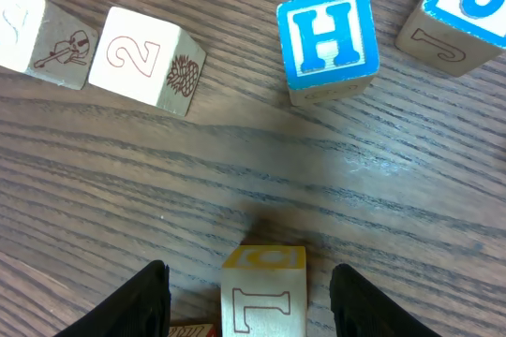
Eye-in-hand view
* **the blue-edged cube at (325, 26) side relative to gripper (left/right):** Right.
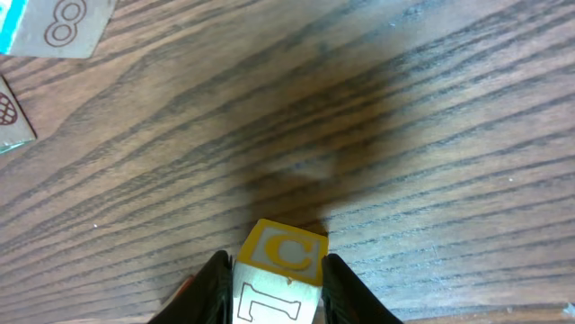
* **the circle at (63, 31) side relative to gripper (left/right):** Left.
